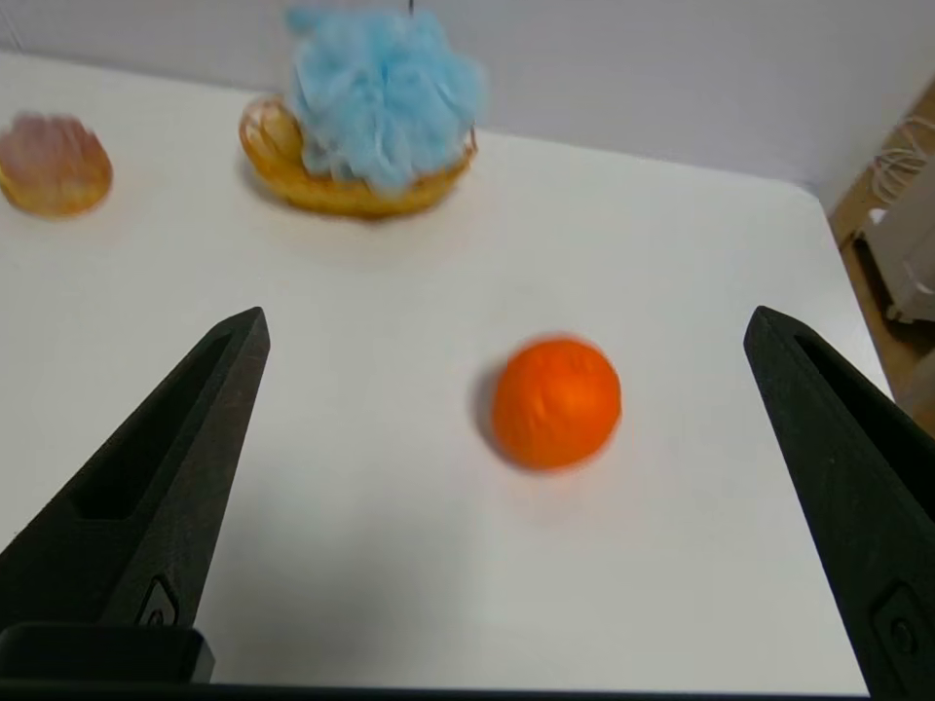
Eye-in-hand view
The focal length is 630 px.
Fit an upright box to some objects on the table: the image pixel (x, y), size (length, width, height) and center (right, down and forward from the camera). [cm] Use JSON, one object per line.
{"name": "orange ball", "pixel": [556, 402], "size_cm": [6.4, 5.5, 7.7], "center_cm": [4.6, 4.0, 36.3]}

